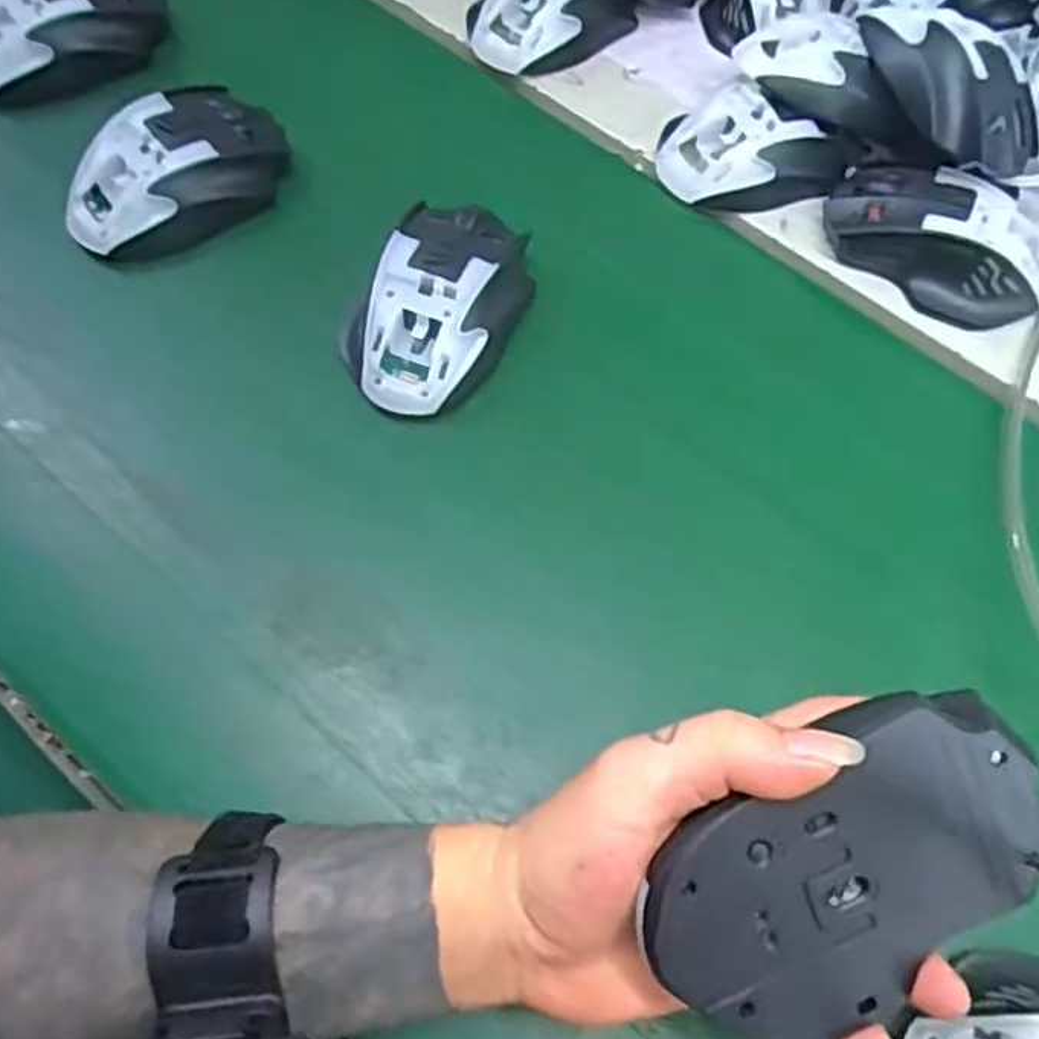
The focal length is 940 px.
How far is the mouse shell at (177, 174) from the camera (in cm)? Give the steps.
Opposite edges: (66, 227), (277, 121)
True span ≈ 12.3 cm
Span in pixels = √((277 - 66)² + (227 - 121)²) = 236 px
Depth = focal length × true span / span in pixels = 940 × 12.3 / 236 = 49.0 cm
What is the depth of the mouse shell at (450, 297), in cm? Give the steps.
Opposite edges: (488, 210), (386, 414)
True span ≈ 11.1 cm
Span in pixels = √((488 - 386)² + (414 - 210)²) = 228 px
Depth = focal length × true span / span in pixels = 940 × 11.1 / 228 = 45.8 cm
